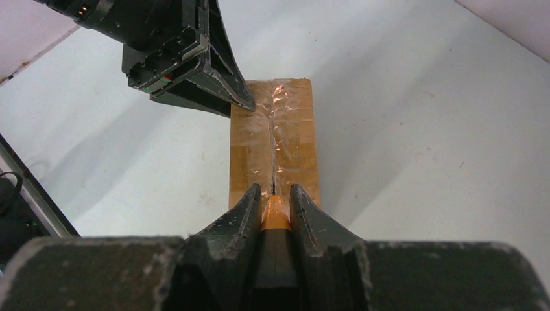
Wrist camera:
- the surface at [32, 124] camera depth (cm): 45.0
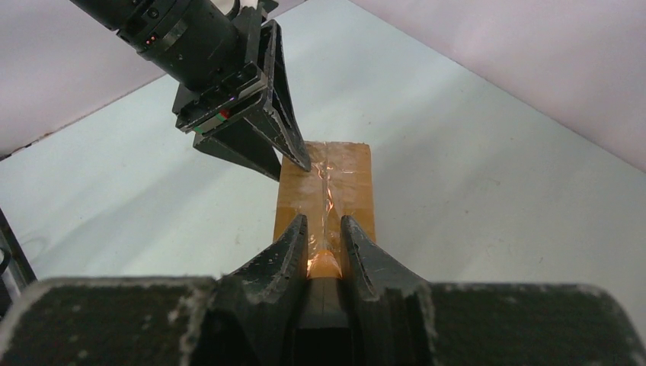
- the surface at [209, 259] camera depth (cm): 40.8
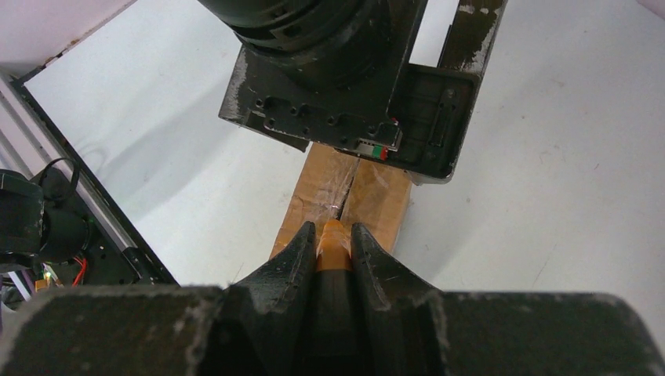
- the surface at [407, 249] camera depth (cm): 39.8
